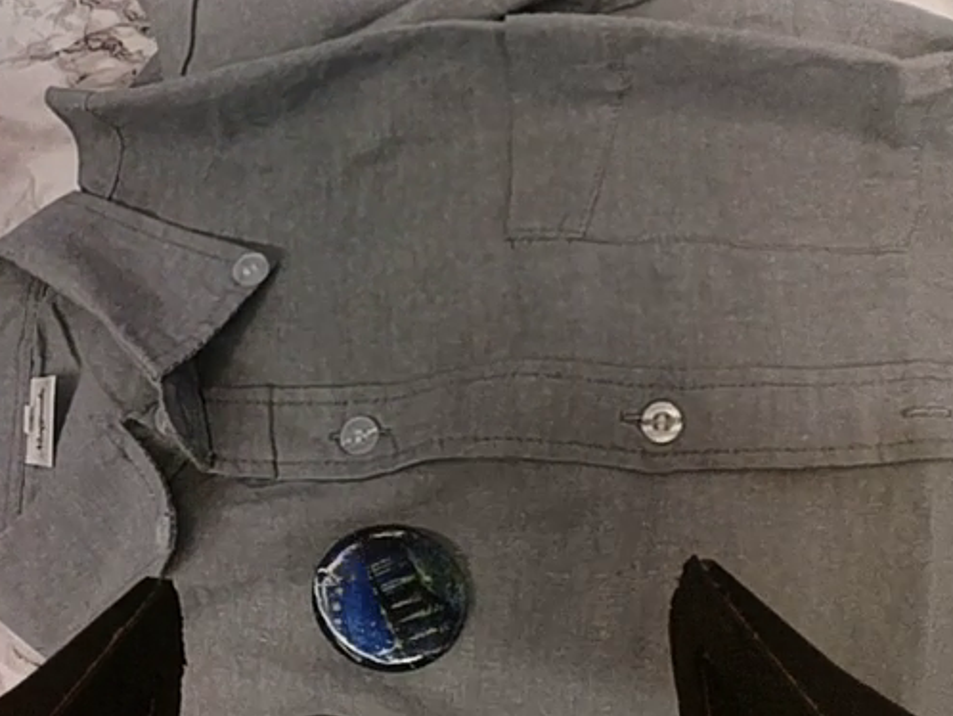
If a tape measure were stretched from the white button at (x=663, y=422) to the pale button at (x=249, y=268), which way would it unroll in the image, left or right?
Left
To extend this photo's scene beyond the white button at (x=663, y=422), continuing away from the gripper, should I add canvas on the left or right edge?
Right
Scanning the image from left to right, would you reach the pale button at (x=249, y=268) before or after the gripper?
Before
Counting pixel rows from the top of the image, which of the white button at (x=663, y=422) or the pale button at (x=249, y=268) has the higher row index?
The white button
